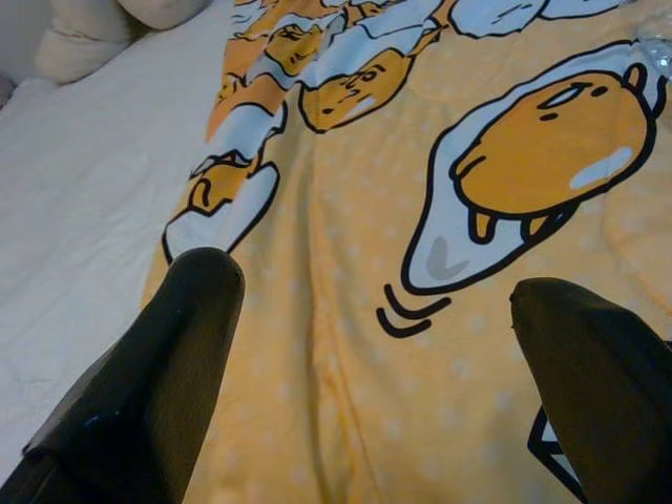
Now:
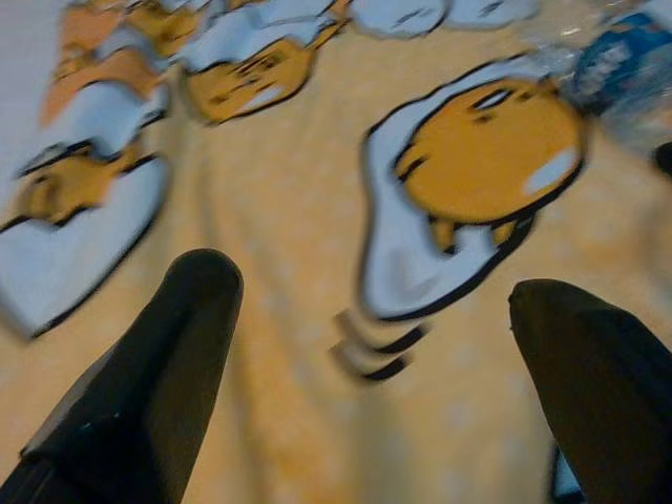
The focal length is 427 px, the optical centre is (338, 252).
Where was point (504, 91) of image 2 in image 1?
[578, 87]
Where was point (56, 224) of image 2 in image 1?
[208, 213]
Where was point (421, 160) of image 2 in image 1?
[479, 159]
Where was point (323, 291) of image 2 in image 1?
[378, 267]
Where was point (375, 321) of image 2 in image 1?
[411, 292]
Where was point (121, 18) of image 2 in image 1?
[266, 45]
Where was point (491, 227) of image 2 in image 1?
[526, 220]
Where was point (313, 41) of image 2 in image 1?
[414, 48]
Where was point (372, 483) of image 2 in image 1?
[387, 407]
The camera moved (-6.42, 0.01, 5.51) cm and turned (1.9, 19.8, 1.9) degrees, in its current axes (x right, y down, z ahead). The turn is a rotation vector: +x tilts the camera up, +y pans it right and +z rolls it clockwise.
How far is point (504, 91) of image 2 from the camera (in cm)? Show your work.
In image 1: (578, 87)
Lens distortion: small
Corrected for the turn = (578, 87) rotated by (-1.9, -19.8, -1.9) degrees = (404, 116)
Disparity in x = 404 - 504 = -100 px
Pixels from centre = 404 - 338 = 66 px
Depth = (focal length * move right - pixels from centre * move ahead) / disparity = (427 * (-6.42) - 66 * 5.51) / (-100) = (-2741.34 - 363.66) / (-100) = -3105 / (-100) = 31.1 cm
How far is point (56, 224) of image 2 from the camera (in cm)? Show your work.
In image 1: (208, 213)
Lens distortion: small
Corrected for the turn = (208, 213) rotated by (-1.9, -19.8, -1.9) degrees = (19, 229)
Disparity in x = 19 - 56 = -37 px
Pixels from centre = 19 - 338 = -319 px
Depth = (focal length * move right - pixels from centre * move ahead) / disparity = (427 * (-6.42) - (-319) * 5.51) / (-37) = (-2741.34 - (-1757.69)) / (-37) = -983.65 / (-37) = 26.6 cm
